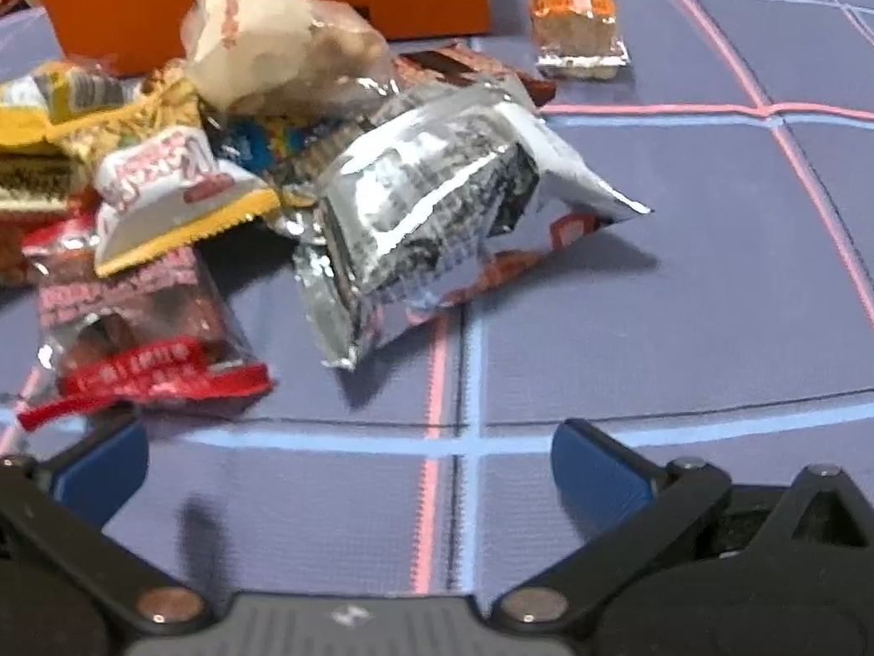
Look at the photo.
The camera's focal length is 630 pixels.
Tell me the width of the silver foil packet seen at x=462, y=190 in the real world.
3.7 inches
